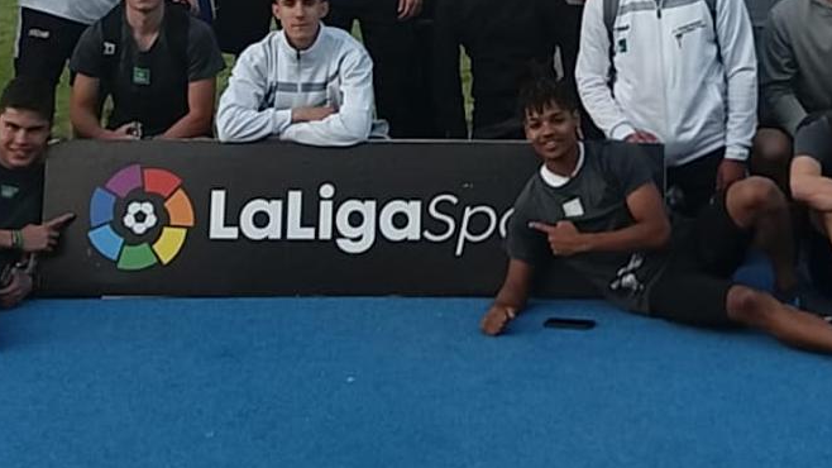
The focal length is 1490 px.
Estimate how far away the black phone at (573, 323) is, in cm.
529.7
